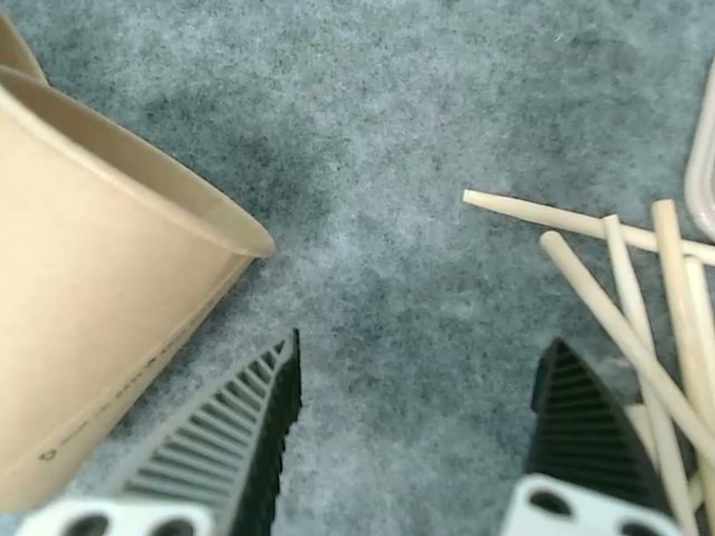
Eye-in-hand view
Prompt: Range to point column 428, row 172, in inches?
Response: Around 6.3 inches

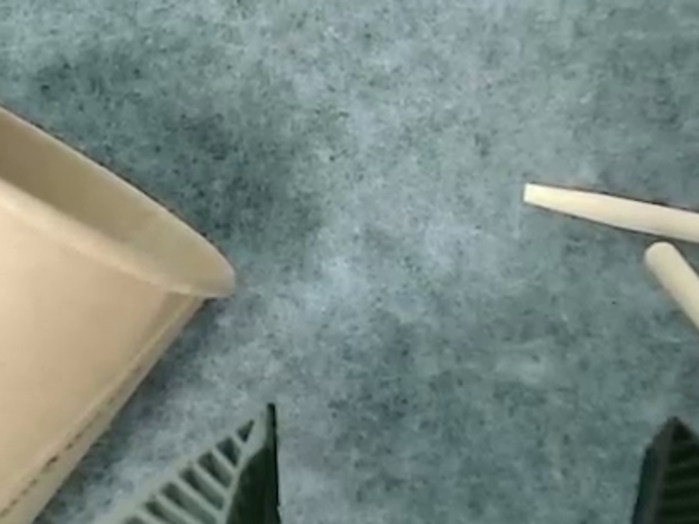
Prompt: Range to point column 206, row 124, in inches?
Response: Around 6.7 inches

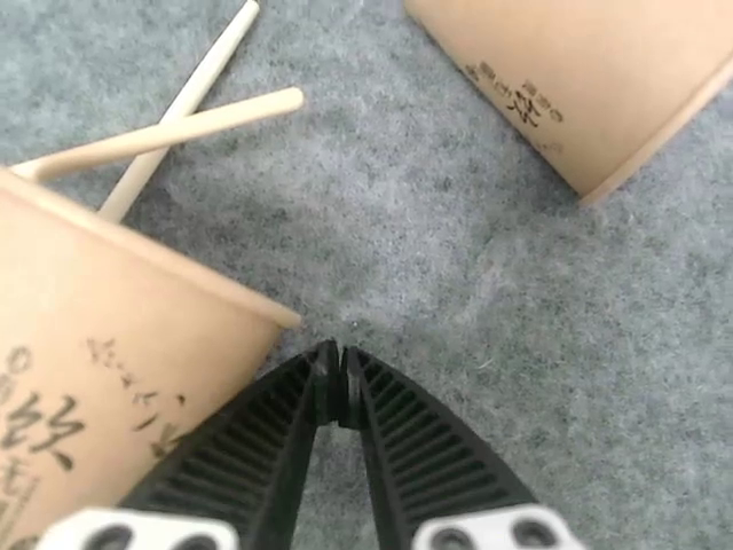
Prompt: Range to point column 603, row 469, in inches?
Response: Around 5.9 inches

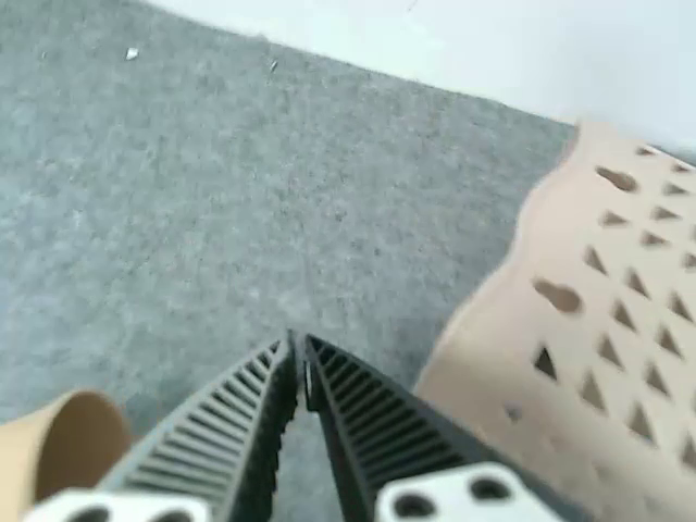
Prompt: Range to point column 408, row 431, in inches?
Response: Around 3.6 inches

